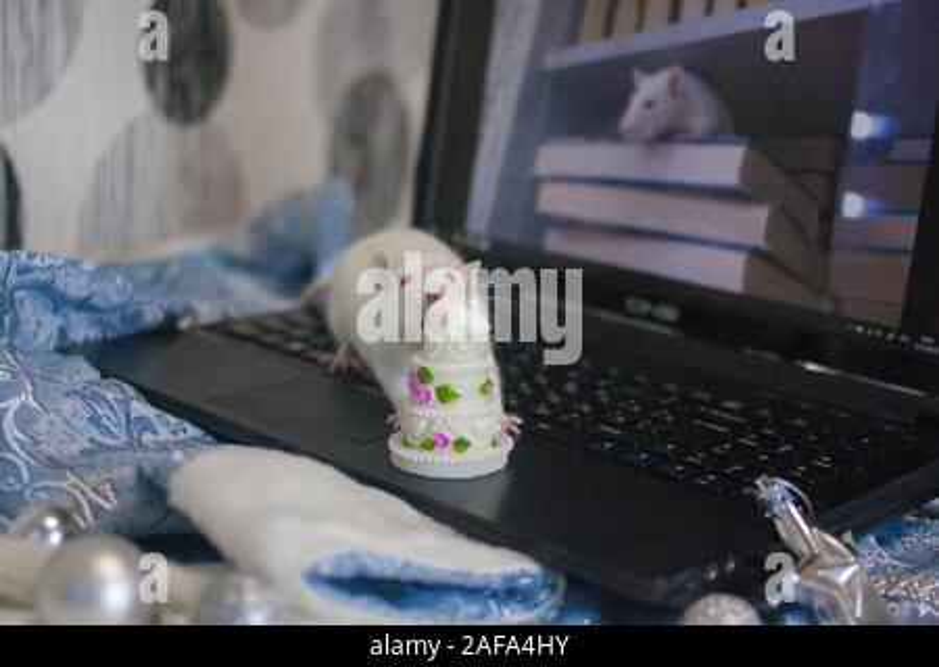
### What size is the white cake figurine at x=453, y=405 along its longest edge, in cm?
6.6 cm

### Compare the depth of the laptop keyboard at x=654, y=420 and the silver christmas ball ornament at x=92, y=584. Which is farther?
the laptop keyboard

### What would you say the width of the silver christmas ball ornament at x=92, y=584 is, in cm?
2.9 cm

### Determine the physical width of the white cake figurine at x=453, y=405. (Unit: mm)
40 mm

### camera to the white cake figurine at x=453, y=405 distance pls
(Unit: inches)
26.4 in

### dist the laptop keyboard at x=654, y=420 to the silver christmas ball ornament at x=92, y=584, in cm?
25.2 cm

